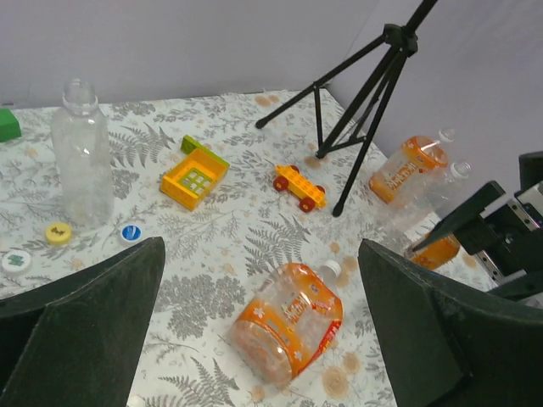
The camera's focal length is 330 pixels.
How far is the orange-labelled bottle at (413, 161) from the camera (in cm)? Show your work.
Physical span ≈ 18.7 cm
Edges: (370, 187), (453, 138)
Span in the image = √((453 − 370)² + (187 − 138)²) = 96 px
Depth = focal length × physical span ÷ span in the image = 330 × 18.7 ÷ 96 = 64.3 cm
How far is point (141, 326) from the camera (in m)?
0.124
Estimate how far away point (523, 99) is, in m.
0.646
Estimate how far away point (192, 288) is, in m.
0.464
